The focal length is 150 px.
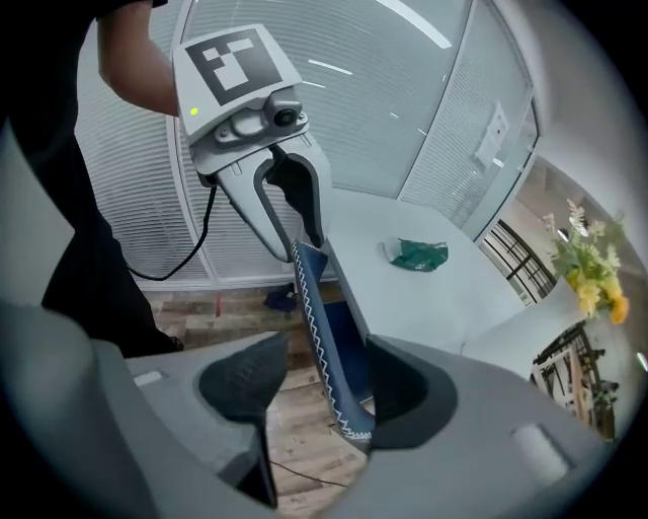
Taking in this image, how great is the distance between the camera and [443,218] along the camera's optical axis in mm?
884

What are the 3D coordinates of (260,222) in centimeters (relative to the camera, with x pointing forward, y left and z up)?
(12.1, 5.4, 3.1)

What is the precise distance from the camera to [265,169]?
0.115 metres

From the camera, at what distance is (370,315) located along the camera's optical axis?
256 millimetres

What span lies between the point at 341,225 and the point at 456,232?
0.812 m

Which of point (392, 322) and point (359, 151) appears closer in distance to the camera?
point (392, 322)

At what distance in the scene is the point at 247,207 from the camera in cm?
11.2

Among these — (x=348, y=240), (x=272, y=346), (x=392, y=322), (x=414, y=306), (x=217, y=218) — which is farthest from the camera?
(x=217, y=218)

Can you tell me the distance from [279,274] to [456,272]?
3.328 ft

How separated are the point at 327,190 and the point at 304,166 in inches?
1.27

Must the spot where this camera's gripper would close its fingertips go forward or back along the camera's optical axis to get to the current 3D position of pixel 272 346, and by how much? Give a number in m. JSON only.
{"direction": "back", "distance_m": 0.031}

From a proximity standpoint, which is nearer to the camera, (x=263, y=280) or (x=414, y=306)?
(x=414, y=306)

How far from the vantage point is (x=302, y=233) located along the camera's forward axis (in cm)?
85.2

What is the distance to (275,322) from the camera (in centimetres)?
94.6

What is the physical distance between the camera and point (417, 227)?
60.4 centimetres

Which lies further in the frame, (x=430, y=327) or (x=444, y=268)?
(x=444, y=268)

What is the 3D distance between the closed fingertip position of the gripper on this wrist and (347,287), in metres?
0.199

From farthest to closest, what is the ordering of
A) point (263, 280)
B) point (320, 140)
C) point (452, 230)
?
point (263, 280) > point (452, 230) > point (320, 140)

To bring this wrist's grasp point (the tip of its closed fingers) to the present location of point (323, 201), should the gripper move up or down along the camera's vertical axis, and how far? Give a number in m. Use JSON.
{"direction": "up", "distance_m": 0.111}

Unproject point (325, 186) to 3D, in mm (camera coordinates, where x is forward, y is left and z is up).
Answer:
(143, 0, 73)

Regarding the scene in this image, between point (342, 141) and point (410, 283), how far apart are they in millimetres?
615

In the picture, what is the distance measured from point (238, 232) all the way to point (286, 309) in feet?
1.945

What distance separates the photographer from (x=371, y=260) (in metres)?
0.367

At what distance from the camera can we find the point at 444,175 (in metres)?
0.793

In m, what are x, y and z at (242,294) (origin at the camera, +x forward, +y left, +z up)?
(1.017, 0.601, -0.253)

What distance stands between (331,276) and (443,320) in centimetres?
101.2

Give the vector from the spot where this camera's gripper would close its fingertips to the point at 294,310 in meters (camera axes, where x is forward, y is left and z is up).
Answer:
(0.934, 0.214, -0.309)
